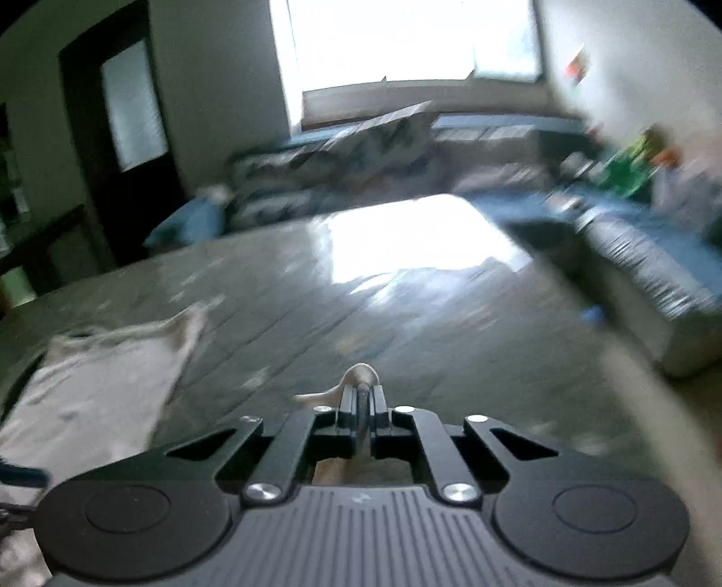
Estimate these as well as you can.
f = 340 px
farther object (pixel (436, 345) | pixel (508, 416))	Pixel (436, 345)
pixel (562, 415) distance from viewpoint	173 mm
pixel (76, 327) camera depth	373 mm
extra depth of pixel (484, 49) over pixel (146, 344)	1579 mm
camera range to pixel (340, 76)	2039 mm
